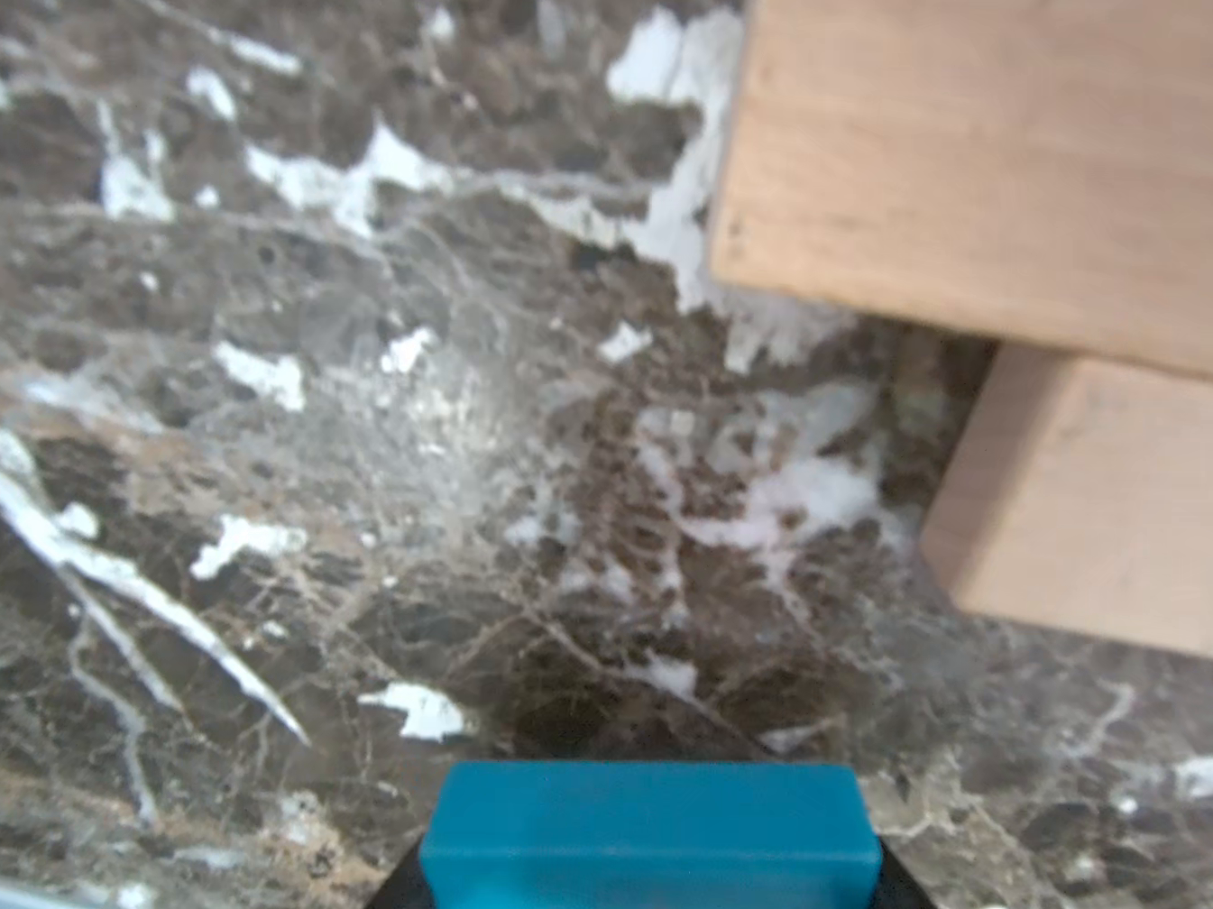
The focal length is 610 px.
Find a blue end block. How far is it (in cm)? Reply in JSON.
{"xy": [607, 872], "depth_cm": 7.8}
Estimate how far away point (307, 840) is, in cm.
12.5
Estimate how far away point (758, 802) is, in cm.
8.3
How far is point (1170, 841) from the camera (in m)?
0.11
